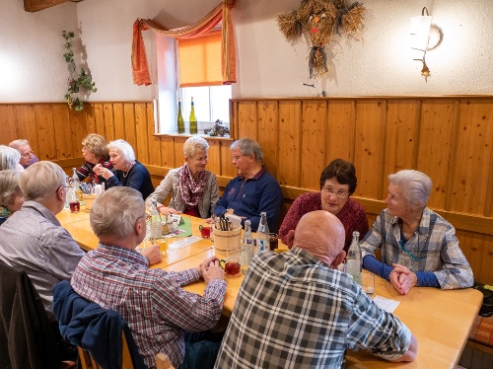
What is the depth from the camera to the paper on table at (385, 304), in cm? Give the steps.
Edge pixels: (373, 298), (397, 307)
Real size across the view ≈ 11.0 cm
Size in the image = √((397 - 373)² + (307 - 298)²) = 26 px
Focal length ≈ 400 px
Distance = focal length × real size / size in the image = 400 × 11.0 / 26 = 169.2 cm
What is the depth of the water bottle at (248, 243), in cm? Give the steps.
Edge pixels: (250, 220), (244, 273)
Real size across the view ≈ 27.7 cm
Size in the image = √((250 - 244)² + (273 - 220)²) = 53 px
Distance = focal length × real size / size in the image = 400 × 27.7 / 53 = 209.1 cm
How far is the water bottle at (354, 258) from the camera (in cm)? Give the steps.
Edge pixels: (356, 231), (356, 283)
Real size across the view ≈ 24.4 cm
Size in the image = 283 - 231 = 52 px
Distance = focal length × real size / size in the image = 400 × 24.4 / 52 = 187.7 cm
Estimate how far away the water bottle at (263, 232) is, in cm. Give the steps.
Edge pixels: (263, 211), (263, 251)
Real size across the view ≈ 22.0 cm
Size in the image = 251 - 211 = 40 px
Distance = focal length × real size / size in the image = 400 × 22.0 / 40 = 220.0 cm
